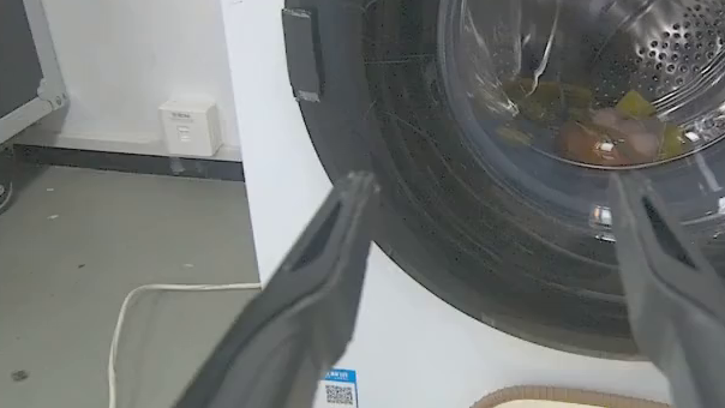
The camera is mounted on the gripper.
Which object lies further away from the lens, the drum at (695, 37) or the surface at (545, 144)?
The surface at (545, 144).

How far is the surface at (461, 40) from me, looking through this camera (inches)?
16.4 inches.

